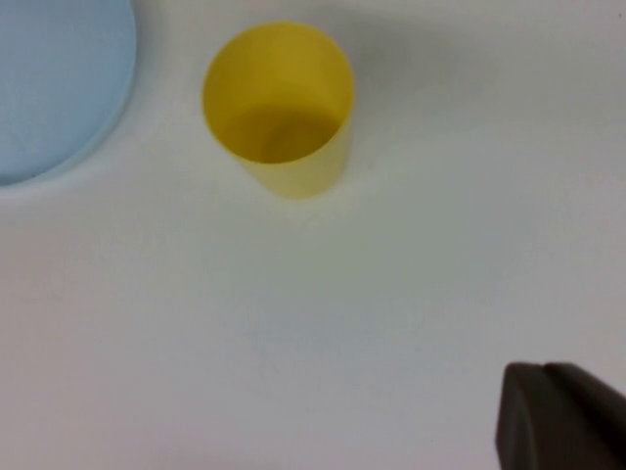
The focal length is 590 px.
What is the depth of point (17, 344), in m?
0.378
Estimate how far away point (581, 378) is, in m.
0.105
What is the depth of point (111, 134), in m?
0.400
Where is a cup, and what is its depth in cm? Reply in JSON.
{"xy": [278, 103], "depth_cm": 36.8}
